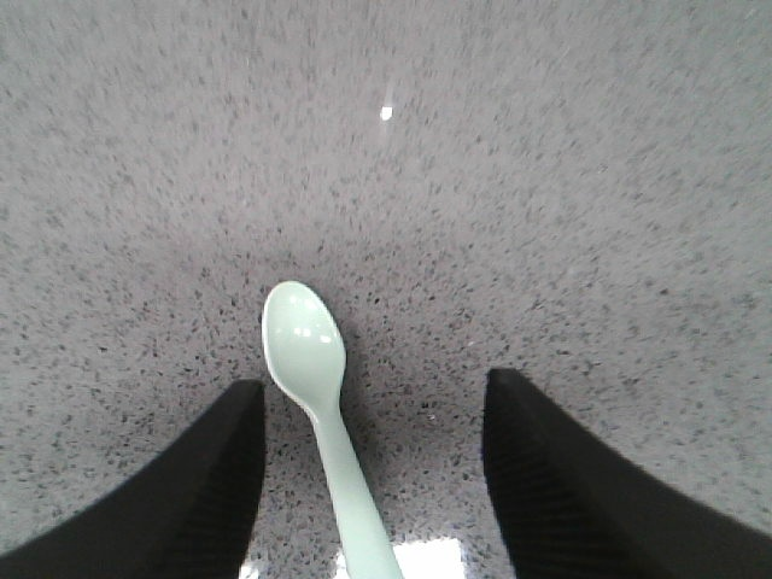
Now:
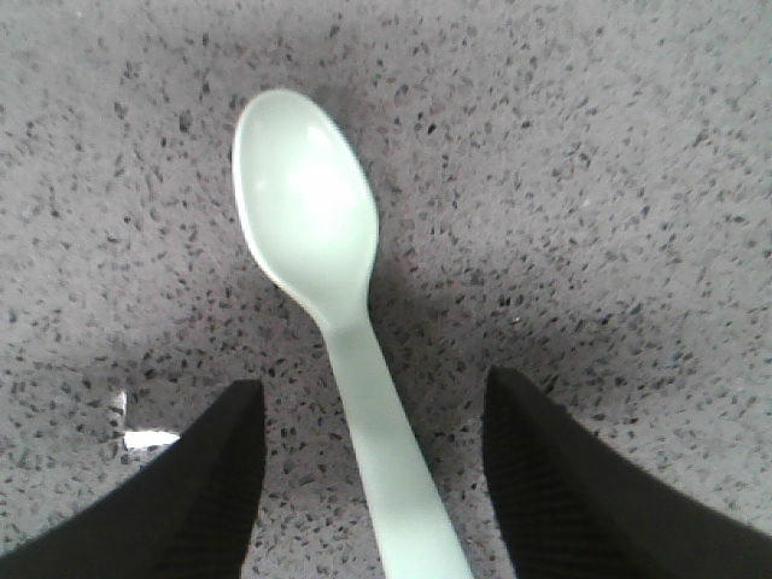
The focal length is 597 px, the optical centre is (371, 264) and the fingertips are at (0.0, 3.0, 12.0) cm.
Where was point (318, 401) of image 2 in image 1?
[309, 471]
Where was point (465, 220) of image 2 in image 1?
[398, 354]
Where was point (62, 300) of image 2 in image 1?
[155, 407]
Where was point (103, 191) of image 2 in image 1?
[184, 340]
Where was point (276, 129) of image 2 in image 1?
[288, 302]
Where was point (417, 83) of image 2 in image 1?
[368, 276]
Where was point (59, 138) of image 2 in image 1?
[162, 310]
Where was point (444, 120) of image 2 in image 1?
[384, 296]
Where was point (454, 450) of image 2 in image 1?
[396, 505]
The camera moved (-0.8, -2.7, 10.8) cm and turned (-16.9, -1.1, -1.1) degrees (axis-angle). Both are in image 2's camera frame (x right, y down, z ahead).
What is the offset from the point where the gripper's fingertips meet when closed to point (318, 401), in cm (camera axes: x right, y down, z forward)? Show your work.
Match in image 1: (309, 471)
Lens distortion: small
With the camera's turn undone = (309, 471) rotated by (16.9, 1.1, 1.1) degrees = (322, 286)
Disparity in y = 286 - 401 = -115 px
Pixels from centre = 286 - 264 = 22 px
Depth = (focal length · move down - pixels from centre · move ahead) / disparity = (597 · (-2.7) - 22 · 10.8) / (-115) = (-1611.9 - 237.6) / (-115) = -1849.5 / (-115) = 16.1 cm
Right of the camera = (x - centre x) · depth / focal length = (318 - 371) · 16.1 / 597 = -1.4 cm
Down from the camera = (y - centre y) · depth / focal length = (401 - 264) · 16.1 / 597 = 3.7 cm
Offset = (right, down, depth) - fingertips = (-1.4, 3.7, 16.1) - (0.0, 3.0, 12.0) = (-1.4, 0.7, 4.1) cm
If I closed now, would that point be between the fingertips? no
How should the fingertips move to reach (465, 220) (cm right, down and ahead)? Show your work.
Match in image 1: (398, 354)
Lens distortion: small
With the camera's turn undone = (398, 354) rotated by (16.9, 1.1, 1.1) degrees = (410, 177)
Disparity in x = 410 - 465 = -55 px
Pixels from centre = 410 - 371 = 39 px
Depth = (focal length · move right - pixels from centre · move ahead) / disparity = (597 · (-0.8) - 39 · 10.8) / (-55) = (-477.6 - 421.2) / (-55) = -898.8 / (-55) = 16.3 cm
Right of the camera = (x - centre x) · depth / focal length = (465 - 371) · 16.3 / 597 = 2.6 cm
Down from the camera = (y - centre y) · depth / focal length = (220 - 264) · 16.3 / 597 = -1.2 cm
Offset = (right, down, depth) - fingertips = (2.6, -1.2, 16.3) - (0.0, 3.0, 12.0) = (2.6, -4.2, 4.3) cm
If I closed now, would that point be between the fingertips? no
